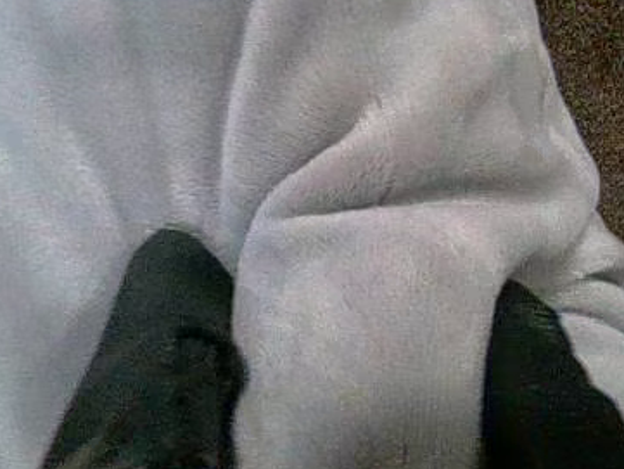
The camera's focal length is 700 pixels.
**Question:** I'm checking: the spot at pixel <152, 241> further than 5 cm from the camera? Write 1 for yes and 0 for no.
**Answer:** 1

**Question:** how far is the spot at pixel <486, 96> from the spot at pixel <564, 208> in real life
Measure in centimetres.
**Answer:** 2.0

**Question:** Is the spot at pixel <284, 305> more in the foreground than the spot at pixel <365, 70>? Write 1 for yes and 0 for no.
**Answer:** 1

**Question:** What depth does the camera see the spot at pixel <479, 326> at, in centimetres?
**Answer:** 7.2

